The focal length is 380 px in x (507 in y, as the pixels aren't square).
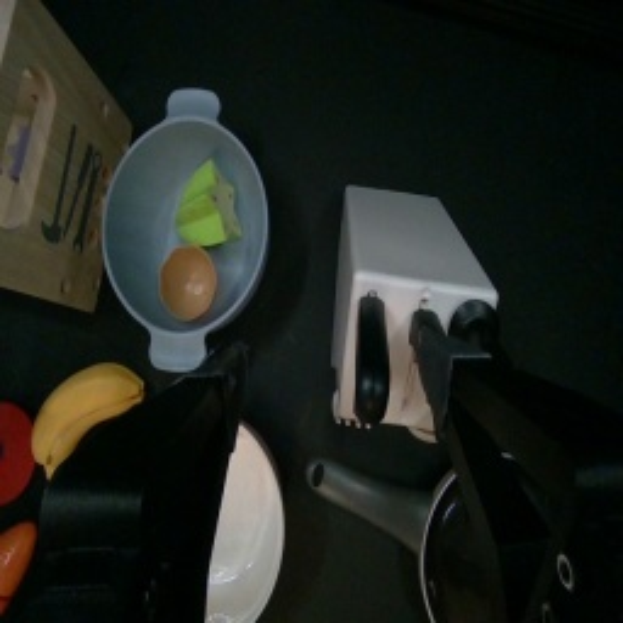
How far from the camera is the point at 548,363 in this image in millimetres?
310

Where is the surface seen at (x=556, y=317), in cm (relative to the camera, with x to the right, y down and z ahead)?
(20.3, 0.3, 31.3)

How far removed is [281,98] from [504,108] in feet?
0.639

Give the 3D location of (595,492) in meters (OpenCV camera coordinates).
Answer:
(0.053, 0.025, 0.070)

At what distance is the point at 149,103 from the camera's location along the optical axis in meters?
0.336

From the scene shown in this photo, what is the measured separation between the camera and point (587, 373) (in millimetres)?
309

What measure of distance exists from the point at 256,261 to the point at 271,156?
7.8 centimetres

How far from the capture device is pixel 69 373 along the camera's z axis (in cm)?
31.8

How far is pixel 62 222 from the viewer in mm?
266

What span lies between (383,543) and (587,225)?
262 mm

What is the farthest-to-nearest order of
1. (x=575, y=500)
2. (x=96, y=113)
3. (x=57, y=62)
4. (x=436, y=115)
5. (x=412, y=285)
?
1. (x=436, y=115)
2. (x=96, y=113)
3. (x=57, y=62)
4. (x=412, y=285)
5. (x=575, y=500)

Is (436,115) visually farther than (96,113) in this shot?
Yes

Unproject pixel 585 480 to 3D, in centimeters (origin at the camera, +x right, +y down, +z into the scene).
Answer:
(5.1, 2.3, 7.0)

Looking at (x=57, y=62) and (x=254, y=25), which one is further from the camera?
(x=254, y=25)

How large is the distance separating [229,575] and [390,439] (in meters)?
0.149

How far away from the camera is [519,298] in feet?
1.034

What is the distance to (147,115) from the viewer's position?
1.100 ft

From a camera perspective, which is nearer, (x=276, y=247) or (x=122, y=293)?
(x=122, y=293)

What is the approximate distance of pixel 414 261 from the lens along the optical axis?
19.9cm

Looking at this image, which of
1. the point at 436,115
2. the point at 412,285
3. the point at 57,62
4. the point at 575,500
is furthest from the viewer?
the point at 436,115

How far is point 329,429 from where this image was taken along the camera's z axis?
0.310m

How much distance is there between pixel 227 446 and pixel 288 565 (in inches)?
8.40

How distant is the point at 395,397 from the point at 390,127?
209 millimetres
